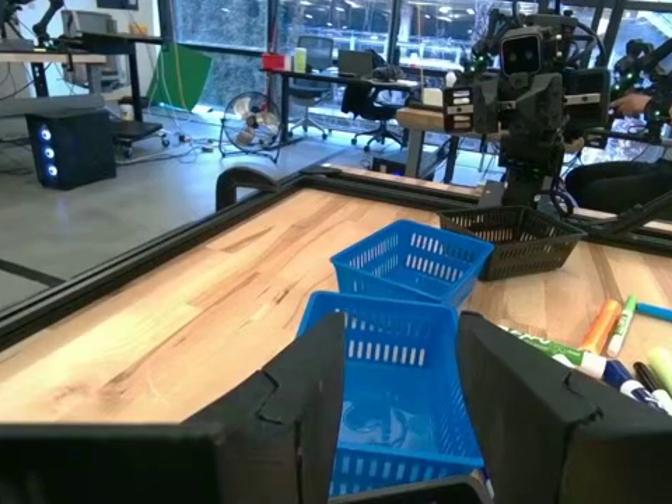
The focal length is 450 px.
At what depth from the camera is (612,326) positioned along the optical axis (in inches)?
16.90

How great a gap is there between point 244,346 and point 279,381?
325mm

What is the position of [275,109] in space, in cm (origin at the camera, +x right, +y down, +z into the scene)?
(-63.3, -149.2, 482.0)

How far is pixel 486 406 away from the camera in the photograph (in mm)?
85

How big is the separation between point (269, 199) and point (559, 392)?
2.162 feet

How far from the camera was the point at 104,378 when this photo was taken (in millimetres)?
339

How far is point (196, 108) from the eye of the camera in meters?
5.153

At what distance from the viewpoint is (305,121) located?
4964 mm

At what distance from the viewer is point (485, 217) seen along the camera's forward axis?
0.613 metres

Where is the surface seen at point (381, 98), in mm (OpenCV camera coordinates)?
(443, -1477, 4363)

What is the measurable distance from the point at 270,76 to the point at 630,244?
4.603m

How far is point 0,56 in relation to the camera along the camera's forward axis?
9.809ft

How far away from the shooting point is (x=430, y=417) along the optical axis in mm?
316

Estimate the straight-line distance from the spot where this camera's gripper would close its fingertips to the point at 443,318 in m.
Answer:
0.251

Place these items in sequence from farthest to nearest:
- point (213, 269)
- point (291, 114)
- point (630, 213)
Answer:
point (291, 114)
point (630, 213)
point (213, 269)

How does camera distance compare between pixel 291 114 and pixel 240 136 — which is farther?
pixel 291 114

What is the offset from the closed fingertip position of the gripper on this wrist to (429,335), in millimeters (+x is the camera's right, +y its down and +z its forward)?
(57, 46, 245)

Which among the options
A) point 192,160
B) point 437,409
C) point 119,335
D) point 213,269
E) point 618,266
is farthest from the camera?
point 192,160

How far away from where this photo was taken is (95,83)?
3761 millimetres

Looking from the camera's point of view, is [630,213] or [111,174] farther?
[111,174]

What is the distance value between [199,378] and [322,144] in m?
4.791

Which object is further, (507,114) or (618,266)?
(618,266)

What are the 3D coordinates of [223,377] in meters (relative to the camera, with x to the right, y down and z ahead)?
(-0.085, 0.095, 0.347)

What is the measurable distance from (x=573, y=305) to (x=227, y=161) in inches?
163.38

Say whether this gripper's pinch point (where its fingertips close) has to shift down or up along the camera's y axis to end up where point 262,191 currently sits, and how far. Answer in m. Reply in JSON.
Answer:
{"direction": "up", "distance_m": 0.115}

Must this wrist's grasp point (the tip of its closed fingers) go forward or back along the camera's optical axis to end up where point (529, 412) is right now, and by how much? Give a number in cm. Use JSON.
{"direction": "back", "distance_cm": 4.0}

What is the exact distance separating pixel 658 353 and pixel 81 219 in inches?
121.56
